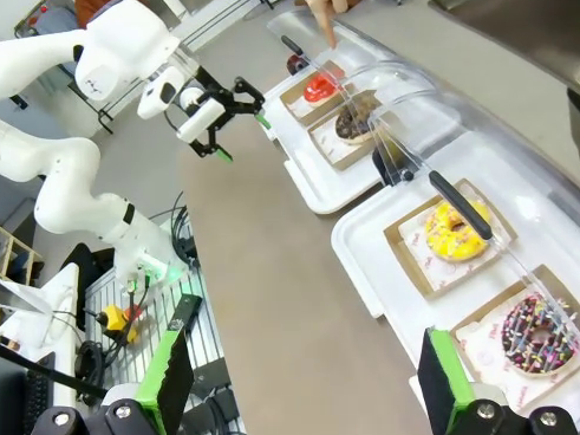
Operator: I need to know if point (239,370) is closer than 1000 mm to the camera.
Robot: Yes
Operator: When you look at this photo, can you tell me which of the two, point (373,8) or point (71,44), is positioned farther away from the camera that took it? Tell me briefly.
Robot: Looks like point (373,8).
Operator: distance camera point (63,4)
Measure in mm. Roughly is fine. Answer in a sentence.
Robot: The depth is 3405 mm.
